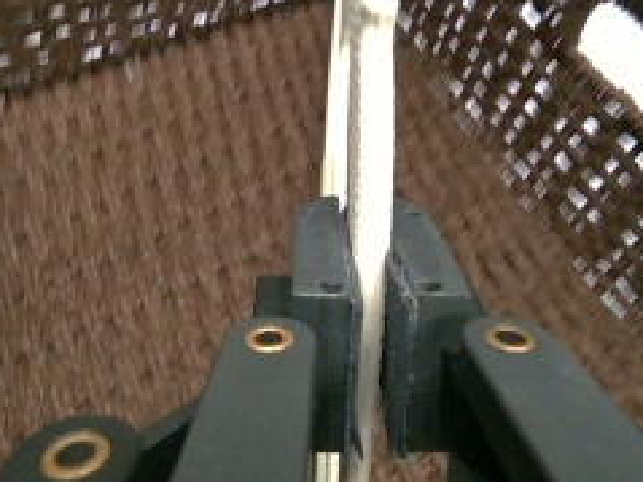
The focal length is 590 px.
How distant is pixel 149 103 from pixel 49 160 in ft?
0.174

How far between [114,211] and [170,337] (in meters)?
0.064

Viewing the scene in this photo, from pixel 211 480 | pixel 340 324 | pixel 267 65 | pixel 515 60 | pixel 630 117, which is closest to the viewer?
pixel 211 480

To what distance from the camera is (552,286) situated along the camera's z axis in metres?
0.241

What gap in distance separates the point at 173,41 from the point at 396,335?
0.260m

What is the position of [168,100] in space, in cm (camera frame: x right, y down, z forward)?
(-7.4, -6.8, 27.7)

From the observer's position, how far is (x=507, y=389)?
0.206ft

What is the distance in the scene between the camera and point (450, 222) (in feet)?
0.831

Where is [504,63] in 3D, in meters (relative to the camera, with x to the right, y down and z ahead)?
(0.077, -0.075, 0.246)

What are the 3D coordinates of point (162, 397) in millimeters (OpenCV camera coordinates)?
(-58, 57, 215)

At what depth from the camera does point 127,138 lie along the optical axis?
0.873ft

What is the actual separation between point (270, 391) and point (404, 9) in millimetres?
276

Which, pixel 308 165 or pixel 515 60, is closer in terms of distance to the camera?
pixel 515 60

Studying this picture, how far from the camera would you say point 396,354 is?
7.9 centimetres

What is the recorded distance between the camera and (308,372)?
0.208ft

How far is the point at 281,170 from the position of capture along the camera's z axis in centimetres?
26.2

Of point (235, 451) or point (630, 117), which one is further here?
point (630, 117)

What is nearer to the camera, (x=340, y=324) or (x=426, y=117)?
(x=340, y=324)

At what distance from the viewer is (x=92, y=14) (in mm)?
263

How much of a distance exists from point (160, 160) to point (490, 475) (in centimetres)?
22.4

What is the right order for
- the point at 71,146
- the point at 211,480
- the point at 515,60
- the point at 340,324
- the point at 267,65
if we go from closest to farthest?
1. the point at 211,480
2. the point at 340,324
3. the point at 515,60
4. the point at 71,146
5. the point at 267,65

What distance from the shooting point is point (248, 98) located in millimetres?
281

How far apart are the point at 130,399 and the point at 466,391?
0.567ft
